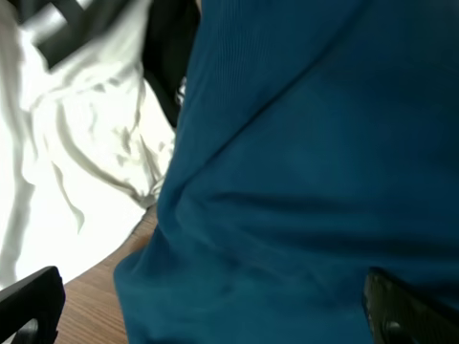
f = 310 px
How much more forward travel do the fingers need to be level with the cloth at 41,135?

101 mm

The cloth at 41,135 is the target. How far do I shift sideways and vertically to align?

left by 102 mm, then up by 12 mm

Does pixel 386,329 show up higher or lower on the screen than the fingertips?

lower

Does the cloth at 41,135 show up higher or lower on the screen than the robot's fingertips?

higher

